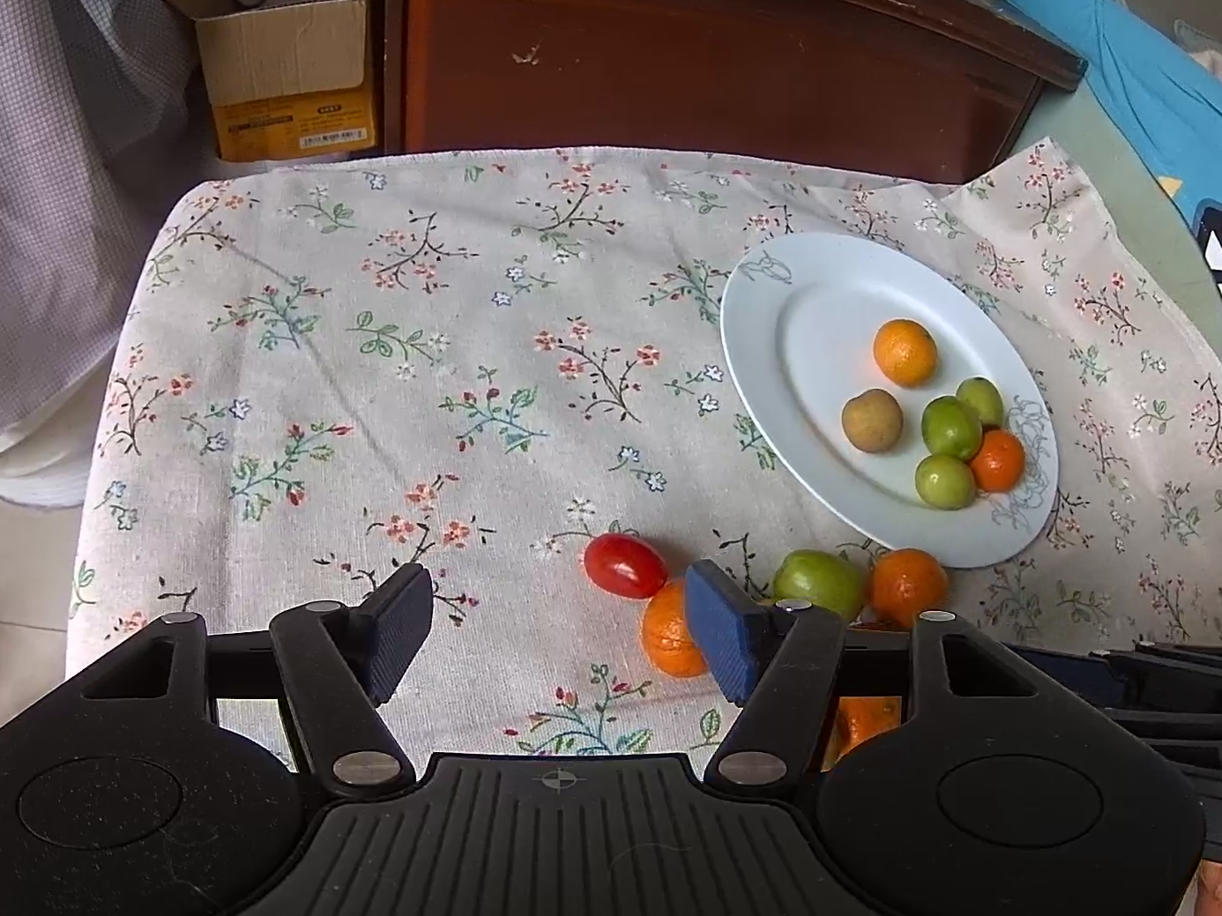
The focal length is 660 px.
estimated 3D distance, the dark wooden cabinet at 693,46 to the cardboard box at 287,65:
0.28 meters
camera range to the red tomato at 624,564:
0.21 meters
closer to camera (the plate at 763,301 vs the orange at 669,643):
the orange
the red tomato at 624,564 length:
0.03 meters
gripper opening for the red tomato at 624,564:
0.02 meters
